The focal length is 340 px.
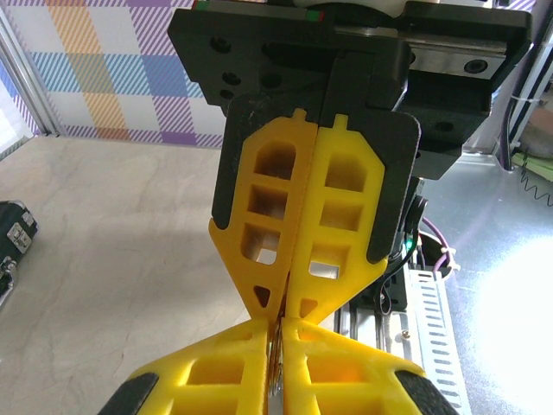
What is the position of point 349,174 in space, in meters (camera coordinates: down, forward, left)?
(-0.010, 0.095, -0.022)

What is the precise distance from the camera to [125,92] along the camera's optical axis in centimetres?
76.9

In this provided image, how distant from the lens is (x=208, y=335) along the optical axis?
0.404 m

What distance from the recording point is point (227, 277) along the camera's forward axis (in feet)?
1.533

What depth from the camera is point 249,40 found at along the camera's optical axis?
3.78 inches

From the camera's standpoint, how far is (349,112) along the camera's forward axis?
8.9 centimetres

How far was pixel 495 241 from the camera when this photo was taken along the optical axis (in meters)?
0.498

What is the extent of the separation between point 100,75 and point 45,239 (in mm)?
411

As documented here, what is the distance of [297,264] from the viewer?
9.2cm

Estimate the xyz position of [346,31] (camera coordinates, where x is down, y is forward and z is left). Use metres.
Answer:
(-0.051, 0.097, -0.022)

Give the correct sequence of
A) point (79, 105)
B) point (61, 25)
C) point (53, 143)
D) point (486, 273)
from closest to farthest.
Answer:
point (486, 273), point (61, 25), point (53, 143), point (79, 105)

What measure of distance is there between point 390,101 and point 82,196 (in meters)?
0.642

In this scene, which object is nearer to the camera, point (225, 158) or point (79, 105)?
point (225, 158)

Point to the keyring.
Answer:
[278,367]

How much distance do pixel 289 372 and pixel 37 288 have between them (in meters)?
0.518

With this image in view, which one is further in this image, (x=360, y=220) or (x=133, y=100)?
(x=133, y=100)

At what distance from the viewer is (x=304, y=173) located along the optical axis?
0.297ft

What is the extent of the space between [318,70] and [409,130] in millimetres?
32
